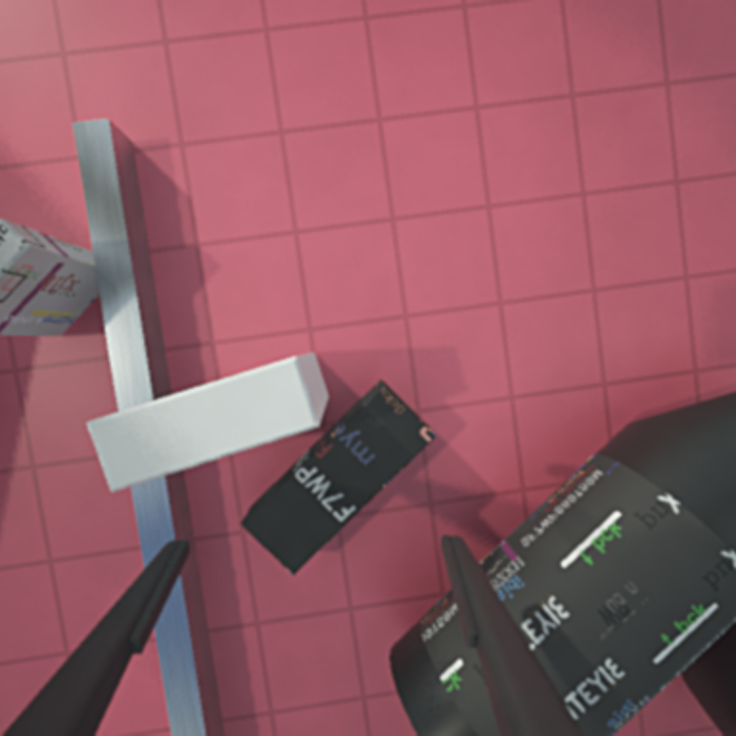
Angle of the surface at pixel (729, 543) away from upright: 79 degrees
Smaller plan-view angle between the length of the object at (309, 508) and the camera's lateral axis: 44 degrees
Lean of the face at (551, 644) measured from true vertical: 57 degrees
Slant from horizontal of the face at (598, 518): 63 degrees
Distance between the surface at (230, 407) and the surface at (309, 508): 6 cm
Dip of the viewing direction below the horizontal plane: 86 degrees
